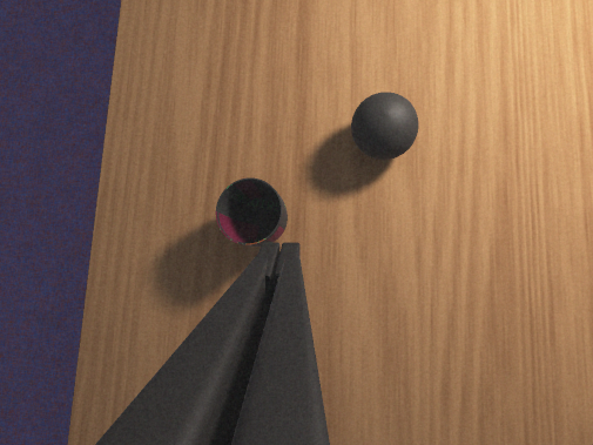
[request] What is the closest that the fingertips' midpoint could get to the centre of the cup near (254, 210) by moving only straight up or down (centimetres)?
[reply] 9.4 centimetres.
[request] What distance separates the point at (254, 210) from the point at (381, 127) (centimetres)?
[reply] 16.1 centimetres.
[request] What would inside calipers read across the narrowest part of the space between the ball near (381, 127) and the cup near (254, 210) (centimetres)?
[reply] 9.2 centimetres.
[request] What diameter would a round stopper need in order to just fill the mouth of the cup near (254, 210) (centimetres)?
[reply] 6.1 centimetres.
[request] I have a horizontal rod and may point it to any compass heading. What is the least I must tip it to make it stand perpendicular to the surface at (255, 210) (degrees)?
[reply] 90 degrees.
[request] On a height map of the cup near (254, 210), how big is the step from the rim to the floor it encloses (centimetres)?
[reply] 5.6 centimetres.
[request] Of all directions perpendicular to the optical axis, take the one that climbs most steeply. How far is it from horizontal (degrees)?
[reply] 12 degrees.
